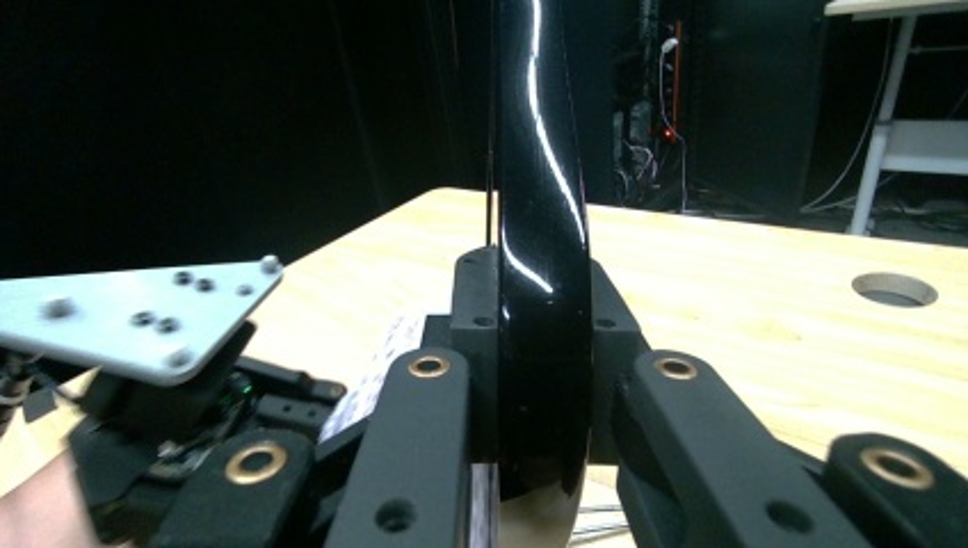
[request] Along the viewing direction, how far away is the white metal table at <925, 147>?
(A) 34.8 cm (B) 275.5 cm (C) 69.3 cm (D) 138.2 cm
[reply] (D)
